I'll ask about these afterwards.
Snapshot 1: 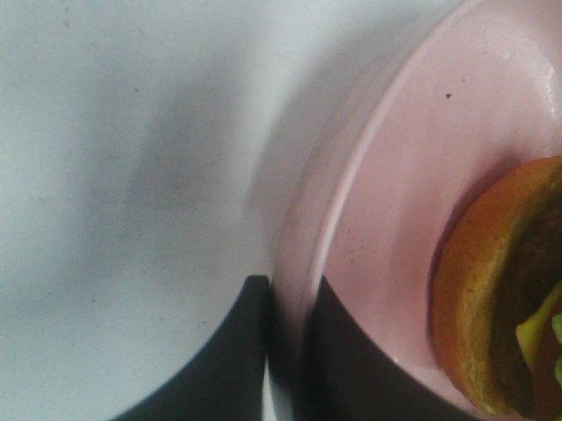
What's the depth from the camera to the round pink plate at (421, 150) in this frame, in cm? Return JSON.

{"answer_cm": 15.2}

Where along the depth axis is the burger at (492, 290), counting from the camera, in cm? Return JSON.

{"answer_cm": 14.8}

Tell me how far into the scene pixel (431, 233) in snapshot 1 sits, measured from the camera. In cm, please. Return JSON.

{"answer_cm": 16.3}

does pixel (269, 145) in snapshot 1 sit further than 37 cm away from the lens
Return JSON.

{"answer": false}

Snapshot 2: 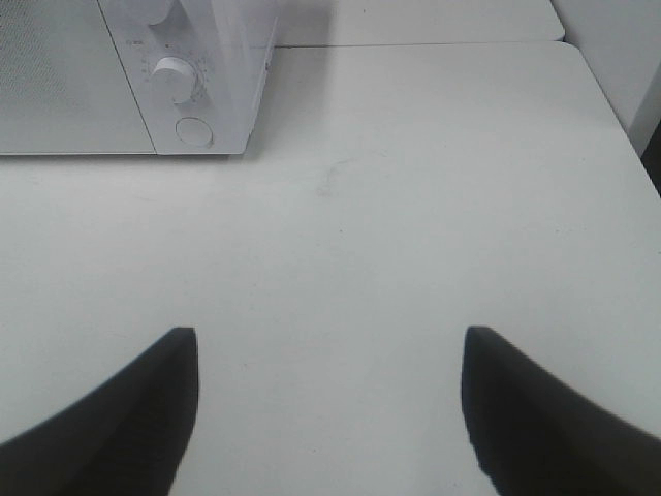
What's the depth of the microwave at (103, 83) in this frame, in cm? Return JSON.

{"answer_cm": 47.8}

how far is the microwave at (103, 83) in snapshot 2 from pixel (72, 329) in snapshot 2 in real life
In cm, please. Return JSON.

{"answer_cm": 22.2}

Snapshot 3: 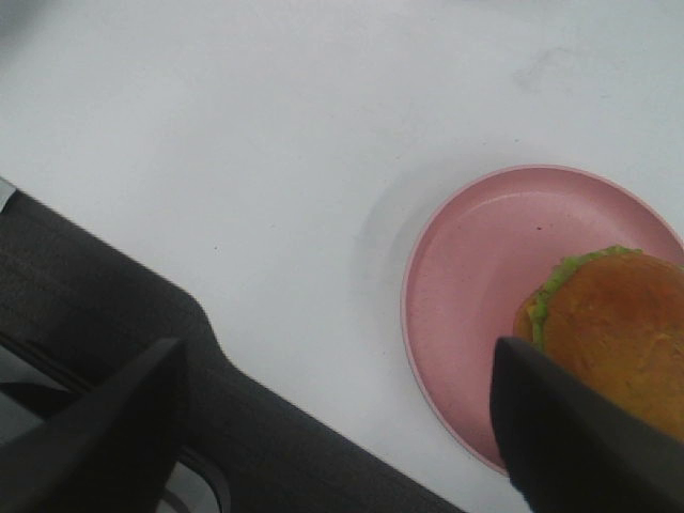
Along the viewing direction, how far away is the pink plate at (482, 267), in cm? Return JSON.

{"answer_cm": 37.3}

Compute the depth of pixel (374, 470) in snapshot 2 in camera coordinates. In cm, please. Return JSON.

{"answer_cm": 33.5}

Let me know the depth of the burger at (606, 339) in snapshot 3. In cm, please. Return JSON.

{"answer_cm": 27.5}

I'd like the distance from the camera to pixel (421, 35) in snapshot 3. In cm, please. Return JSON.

{"answer_cm": 43.2}

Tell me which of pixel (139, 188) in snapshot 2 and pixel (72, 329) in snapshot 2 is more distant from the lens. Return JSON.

{"answer": "pixel (139, 188) in snapshot 2"}

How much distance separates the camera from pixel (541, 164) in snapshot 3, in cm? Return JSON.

{"answer_cm": 40.7}

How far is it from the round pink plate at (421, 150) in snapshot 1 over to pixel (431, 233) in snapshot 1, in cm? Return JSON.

{"answer_cm": 3.2}

